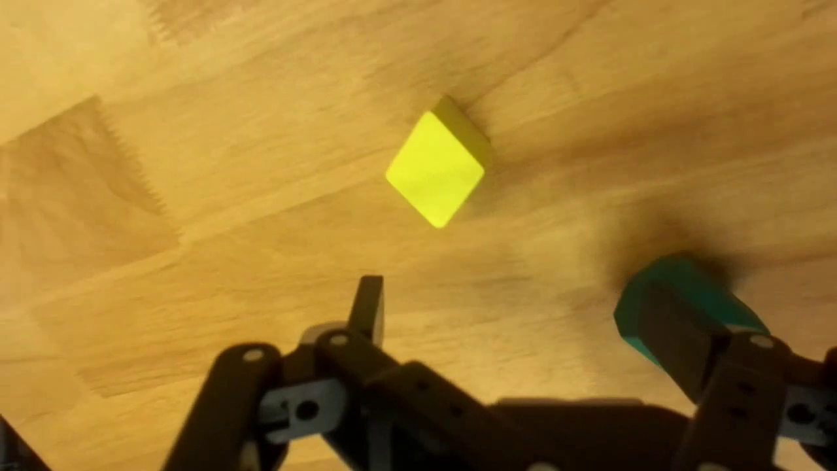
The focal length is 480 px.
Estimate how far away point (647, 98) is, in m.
0.175
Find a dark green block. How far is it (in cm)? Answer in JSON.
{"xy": [696, 284], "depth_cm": 17.5}
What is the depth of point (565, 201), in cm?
19.7
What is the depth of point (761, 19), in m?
0.158
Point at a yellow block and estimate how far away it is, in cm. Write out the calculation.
Location: (435, 171)
Opposite edges: (409, 134), (474, 188)
Size in pixels = √((474 - 409)² + (188 - 134)²) = 85 px
Real size ≈ 2.9 cm
Depth = focal length × real size / size in pixels = 480 × 2.9 / 85 = 16.4 cm
